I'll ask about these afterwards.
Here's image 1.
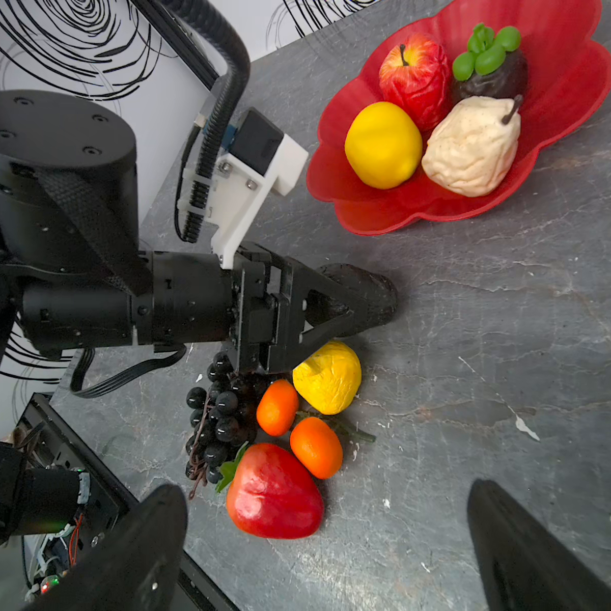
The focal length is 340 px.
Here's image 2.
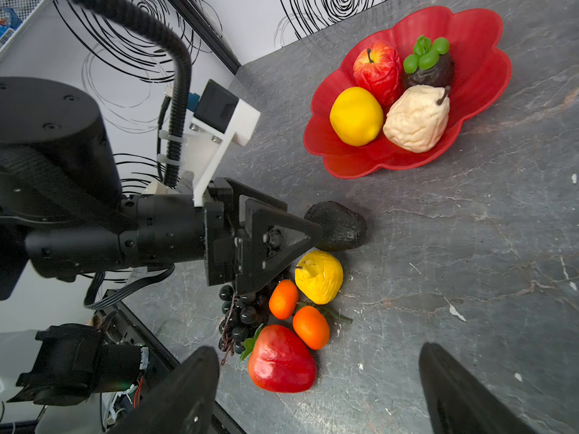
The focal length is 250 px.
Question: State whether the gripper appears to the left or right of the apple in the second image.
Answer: left

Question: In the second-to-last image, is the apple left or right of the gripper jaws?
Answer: right

